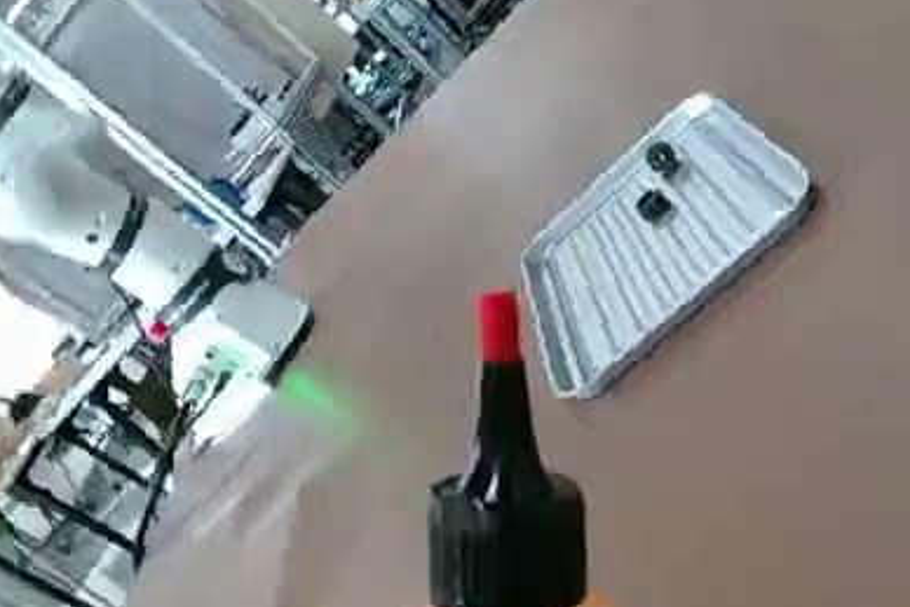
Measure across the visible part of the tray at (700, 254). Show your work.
True size ≈ 20.0 cm
Edges: (537, 342), (765, 139)
Apparent size = sqrt((765 - 537)^2 + (342 - 139)^2) = 305 px
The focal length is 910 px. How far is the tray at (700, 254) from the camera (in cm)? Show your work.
Distance = focal length * true size / apparent size = 910 * 20.0 / 305 = 59.7 cm
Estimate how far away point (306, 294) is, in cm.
136.0
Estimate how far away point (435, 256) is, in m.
0.983
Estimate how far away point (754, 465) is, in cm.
41.2
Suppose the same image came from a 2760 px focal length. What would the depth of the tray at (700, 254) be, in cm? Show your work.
Distance = focal length * true size / apparent size = 2760 * 20.0 / 305 = 181.0 cm
